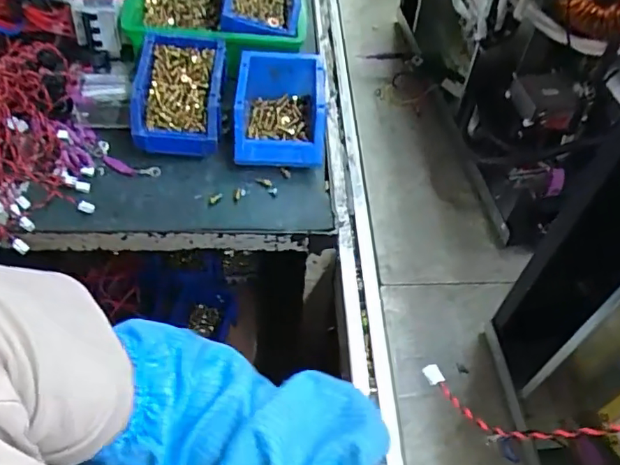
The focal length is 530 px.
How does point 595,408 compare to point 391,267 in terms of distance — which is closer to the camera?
point 595,408

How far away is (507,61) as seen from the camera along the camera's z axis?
672 millimetres

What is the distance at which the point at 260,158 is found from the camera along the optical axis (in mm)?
652

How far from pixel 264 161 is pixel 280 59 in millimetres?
152

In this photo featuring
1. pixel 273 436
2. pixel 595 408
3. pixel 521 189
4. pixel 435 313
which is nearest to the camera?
pixel 273 436

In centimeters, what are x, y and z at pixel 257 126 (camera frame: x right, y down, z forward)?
(-6.9, -13.9, 70.0)

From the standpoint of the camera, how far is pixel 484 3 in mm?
600

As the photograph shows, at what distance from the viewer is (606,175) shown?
0.354 m

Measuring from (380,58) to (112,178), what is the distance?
1.470 ft

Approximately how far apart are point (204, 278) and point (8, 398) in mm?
782

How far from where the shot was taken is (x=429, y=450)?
19.21 inches

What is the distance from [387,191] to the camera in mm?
681

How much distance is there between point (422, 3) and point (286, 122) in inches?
14.95

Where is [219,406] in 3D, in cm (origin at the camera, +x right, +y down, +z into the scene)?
(-5.8, 11.2, 33.5)

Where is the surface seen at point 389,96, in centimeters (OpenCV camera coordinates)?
(12.4, -21.1, 82.4)

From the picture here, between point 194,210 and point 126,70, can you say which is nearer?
point 194,210

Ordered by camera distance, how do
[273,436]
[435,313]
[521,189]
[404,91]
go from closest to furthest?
[273,436]
[435,313]
[521,189]
[404,91]

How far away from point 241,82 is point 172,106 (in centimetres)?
9.5

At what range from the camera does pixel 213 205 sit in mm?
632

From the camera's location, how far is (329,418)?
0.340m

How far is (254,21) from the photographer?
0.733 m

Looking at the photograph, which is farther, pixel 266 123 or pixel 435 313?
pixel 266 123

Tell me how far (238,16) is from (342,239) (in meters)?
0.345
